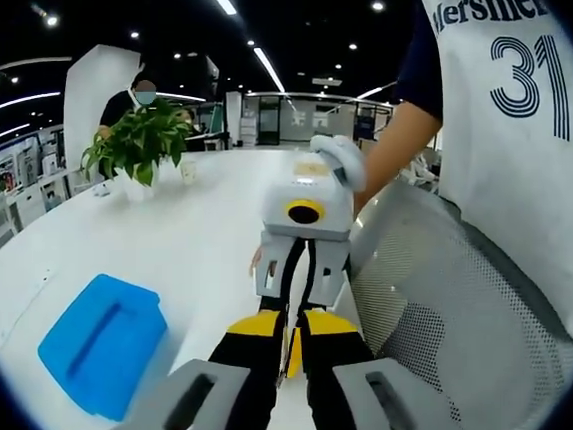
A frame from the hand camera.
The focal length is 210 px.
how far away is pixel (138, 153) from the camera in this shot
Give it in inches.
around 19.2 inches
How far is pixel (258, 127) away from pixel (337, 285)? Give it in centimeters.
around 556.5 centimeters
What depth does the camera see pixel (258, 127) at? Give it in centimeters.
around 515.2 centimeters
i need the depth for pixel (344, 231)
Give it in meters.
around 0.167 meters
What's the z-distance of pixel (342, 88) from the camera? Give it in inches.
around 190.2 inches
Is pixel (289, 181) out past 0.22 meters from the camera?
no
